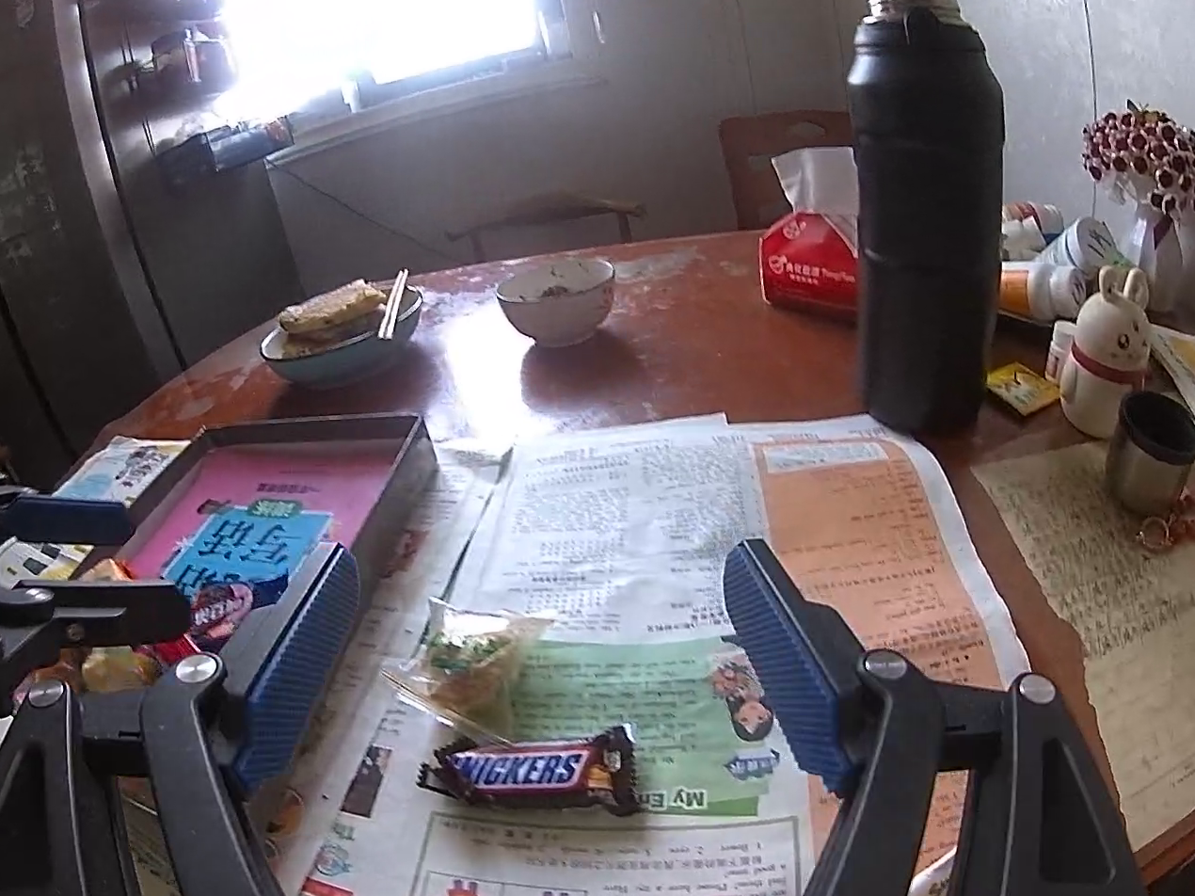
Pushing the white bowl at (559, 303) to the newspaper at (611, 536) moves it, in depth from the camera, closer
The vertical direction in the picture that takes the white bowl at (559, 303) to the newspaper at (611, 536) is down.
